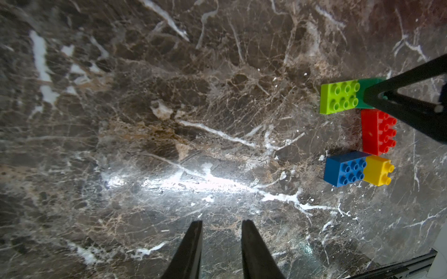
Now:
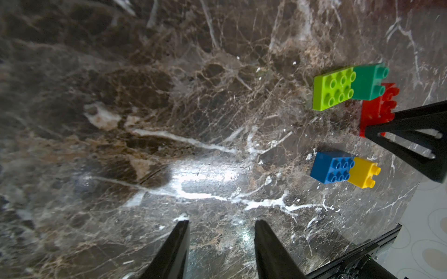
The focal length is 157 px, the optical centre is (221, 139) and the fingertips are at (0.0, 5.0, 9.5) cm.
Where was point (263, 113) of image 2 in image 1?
[278, 114]
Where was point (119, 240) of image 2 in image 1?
[161, 209]
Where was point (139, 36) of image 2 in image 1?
[190, 55]
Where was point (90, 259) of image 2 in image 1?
[139, 221]
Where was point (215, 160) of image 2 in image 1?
[238, 151]
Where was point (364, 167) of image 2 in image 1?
[376, 165]
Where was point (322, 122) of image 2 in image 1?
[333, 126]
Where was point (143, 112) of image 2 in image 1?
[187, 108]
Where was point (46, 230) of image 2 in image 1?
[115, 191]
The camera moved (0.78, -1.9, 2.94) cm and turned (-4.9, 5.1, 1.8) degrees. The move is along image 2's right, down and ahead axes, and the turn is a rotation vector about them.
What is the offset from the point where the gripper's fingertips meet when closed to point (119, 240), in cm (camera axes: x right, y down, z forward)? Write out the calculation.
Match in image 1: (161, 209)
Lens distortion: small
Without the rotation = (161, 209) rotated by (4.9, -5.1, -1.8) degrees = (149, 198)
Parallax in y = 198 - 240 = -42 px
Pixels from centre = 198 - 139 = 59 px
Depth = (focal length · move down - pixels from centre · move ahead) / parallax = (157 · (-1.9) - 59 · 2.94) / (-42) = (-298.3 - 173.46) / (-42) = -471.76 / (-42) = 11.2 cm
Right of the camera ≈ -7.3 cm
Down from the camera ≈ 6.8 cm
From the fingertips = (right, down, depth) - fingertips = (-7.3, 6.8, 11.2) - (0.0, 5.0, 9.5) = (-7.3, 1.8, 1.7) cm
Between the fingers? no
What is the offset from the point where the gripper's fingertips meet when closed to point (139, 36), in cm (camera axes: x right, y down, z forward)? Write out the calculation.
Match in image 1: (190, 55)
Lens distortion: small
Without the rotation = (190, 55) rotated by (4.9, -5.1, -1.8) degrees = (170, 36)
Parallax in x = 170 - 139 = 31 px
Pixels from centre = 170 - 221 = -51 px
Depth = (focal length · move right - pixels from centre · move ahead) / parallax = (157 · 0.78 - (-51) · 2.94) / 31 = (122.46 - (-149.94)) / 31 = 272.4 / 31 = 8.8 cm
Right of the camera ≈ -4.6 cm
Down from the camera ≈ -5.4 cm
From the fingertips = (right, down, depth) - fingertips = (-4.6, -5.4, 8.8) - (0.0, 5.0, 9.5) = (-4.6, -10.4, -0.7) cm
Between the fingers? no
